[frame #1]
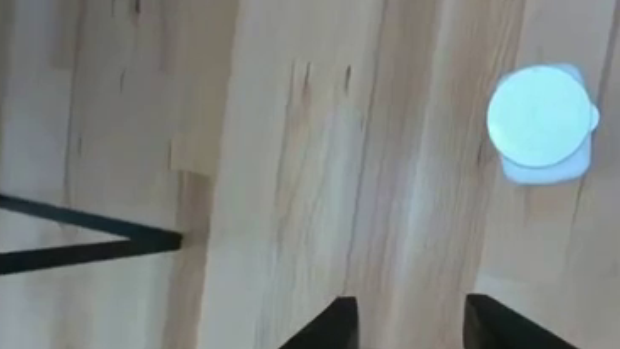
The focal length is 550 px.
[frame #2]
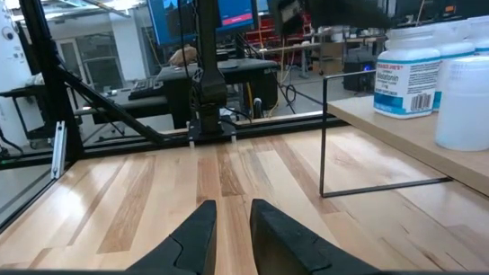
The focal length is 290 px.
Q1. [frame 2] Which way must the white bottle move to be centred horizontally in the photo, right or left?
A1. left

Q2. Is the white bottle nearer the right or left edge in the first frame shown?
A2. right

